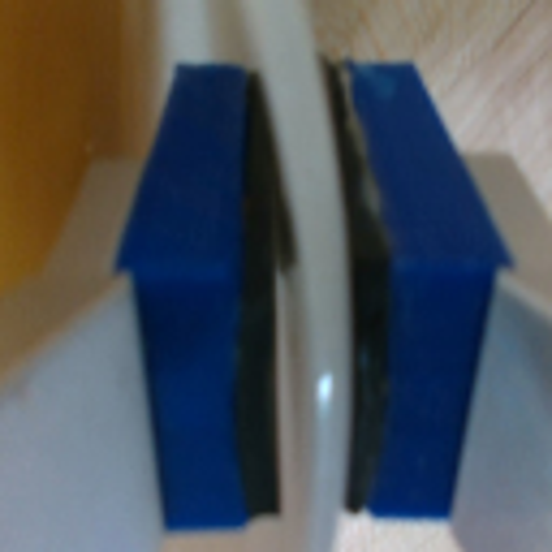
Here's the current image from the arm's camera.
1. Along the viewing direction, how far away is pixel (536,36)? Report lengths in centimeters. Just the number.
9.5
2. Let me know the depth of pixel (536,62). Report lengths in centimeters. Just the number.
9.7
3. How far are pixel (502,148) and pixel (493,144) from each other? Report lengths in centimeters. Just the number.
0.2
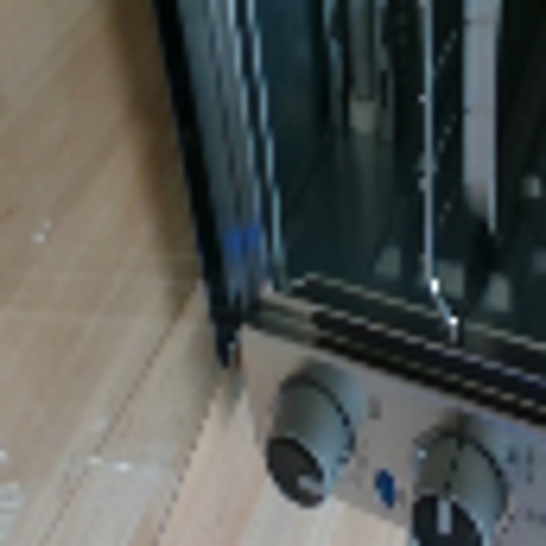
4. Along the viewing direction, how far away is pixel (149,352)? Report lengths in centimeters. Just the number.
31.3
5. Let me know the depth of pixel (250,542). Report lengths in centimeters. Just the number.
42.4
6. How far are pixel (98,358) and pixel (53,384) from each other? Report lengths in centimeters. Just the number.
2.2
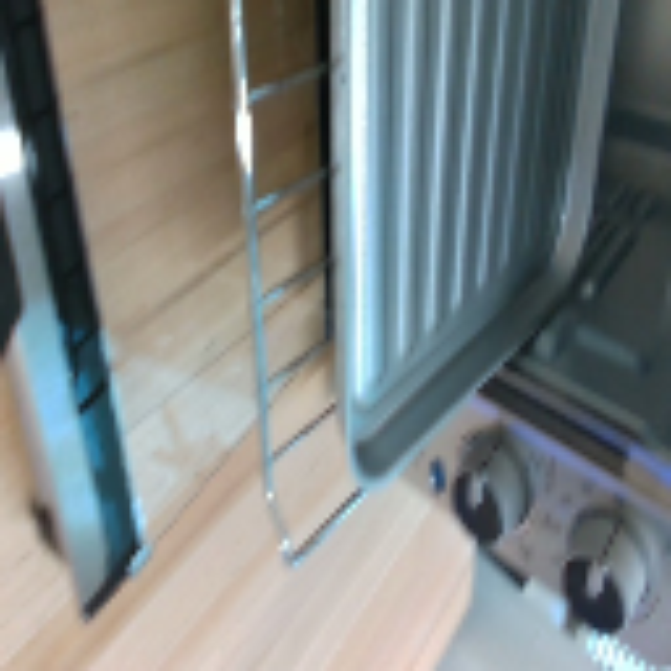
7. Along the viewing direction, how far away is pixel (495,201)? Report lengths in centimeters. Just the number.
31.1
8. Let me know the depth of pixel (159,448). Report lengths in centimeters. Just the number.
30.7
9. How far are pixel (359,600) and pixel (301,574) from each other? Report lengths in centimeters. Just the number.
10.3
